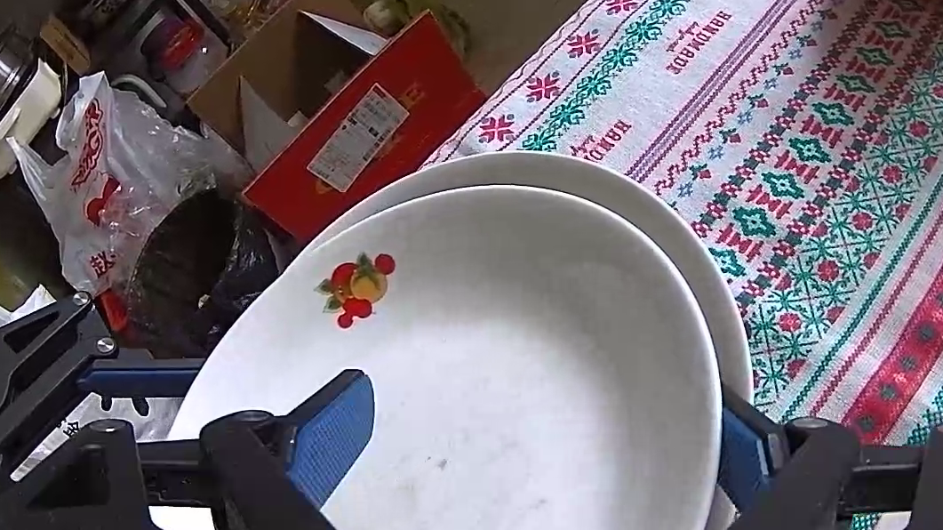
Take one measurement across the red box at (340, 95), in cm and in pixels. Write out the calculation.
Physical size ≈ 27.7 cm
Edges: (250, 182), (426, 13)
Apparent size = √((426 - 250)² + (182 - 13)²) = 244 px
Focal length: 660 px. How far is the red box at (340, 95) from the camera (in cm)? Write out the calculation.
Distance = focal length · physical size / apparent size = 660 · 27.7 / 244 = 74.9 cm
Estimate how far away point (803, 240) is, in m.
0.20
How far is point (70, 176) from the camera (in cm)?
95.4
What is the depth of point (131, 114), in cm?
96.3
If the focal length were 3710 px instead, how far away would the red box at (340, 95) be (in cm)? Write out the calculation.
Distance = focal length · physical size / apparent size = 3710 · 27.7 / 244 = 421.2 cm
